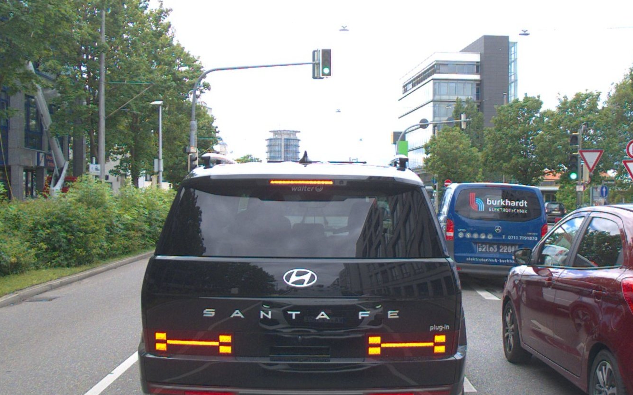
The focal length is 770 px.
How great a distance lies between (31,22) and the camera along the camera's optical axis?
24.4 m

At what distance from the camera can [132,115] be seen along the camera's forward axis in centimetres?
4211

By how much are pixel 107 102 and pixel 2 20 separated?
18.0 metres

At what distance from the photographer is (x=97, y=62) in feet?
153

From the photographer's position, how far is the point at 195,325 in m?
3.80

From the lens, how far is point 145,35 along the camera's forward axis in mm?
43355

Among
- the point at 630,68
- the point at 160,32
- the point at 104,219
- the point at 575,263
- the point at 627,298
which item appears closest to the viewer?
the point at 627,298

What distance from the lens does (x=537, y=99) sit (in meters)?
63.9

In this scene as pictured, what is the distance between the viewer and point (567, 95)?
57.8 metres

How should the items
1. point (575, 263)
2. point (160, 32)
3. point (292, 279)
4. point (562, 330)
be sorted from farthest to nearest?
point (160, 32), point (575, 263), point (562, 330), point (292, 279)

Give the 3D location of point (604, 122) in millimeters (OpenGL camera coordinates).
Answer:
(20915, 5177, -55344)

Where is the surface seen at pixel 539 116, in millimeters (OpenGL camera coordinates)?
(18725, 6438, -64037)

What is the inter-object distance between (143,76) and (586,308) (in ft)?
125

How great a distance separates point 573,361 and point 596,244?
2.82 ft

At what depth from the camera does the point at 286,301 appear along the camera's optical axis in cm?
371

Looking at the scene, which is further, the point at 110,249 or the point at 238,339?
the point at 110,249

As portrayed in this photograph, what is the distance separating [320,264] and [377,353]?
0.50 meters

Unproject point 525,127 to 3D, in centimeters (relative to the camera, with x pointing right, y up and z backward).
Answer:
(1716, 553, -6290)

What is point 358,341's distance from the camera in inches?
156

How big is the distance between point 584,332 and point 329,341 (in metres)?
2.61

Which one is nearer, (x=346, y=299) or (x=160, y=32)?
(x=346, y=299)

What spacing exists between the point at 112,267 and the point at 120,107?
25459 millimetres

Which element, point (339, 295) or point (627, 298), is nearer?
point (339, 295)
